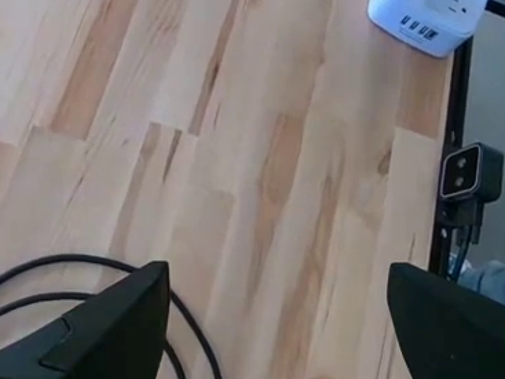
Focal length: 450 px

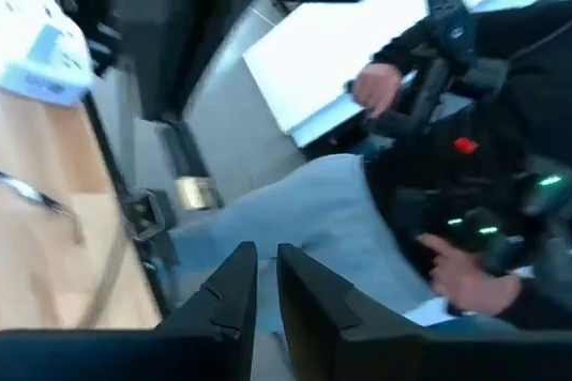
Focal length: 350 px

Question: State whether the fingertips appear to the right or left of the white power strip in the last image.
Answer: Right

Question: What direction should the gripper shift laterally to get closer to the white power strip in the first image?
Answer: Right

